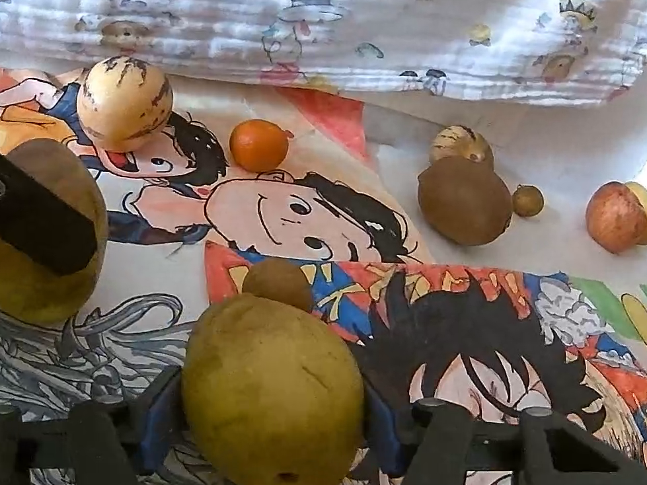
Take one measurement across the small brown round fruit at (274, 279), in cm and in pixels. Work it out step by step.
True size ≈ 2.6 cm
Endpoints: (247, 271), (311, 290)
Size in the image = sqrt((311 - 247)^2 + (290 - 271)^2) = 67 px
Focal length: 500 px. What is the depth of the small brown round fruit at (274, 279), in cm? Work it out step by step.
Distance = focal length * true size / size in the image = 500 * 2.6 / 67 = 19.4 cm
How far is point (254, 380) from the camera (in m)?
0.110
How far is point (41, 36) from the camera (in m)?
0.238
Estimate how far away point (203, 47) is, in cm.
26.4
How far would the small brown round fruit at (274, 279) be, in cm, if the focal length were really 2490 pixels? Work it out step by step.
Distance = focal length * true size / size in the image = 2490 * 2.6 / 67 = 96.6 cm
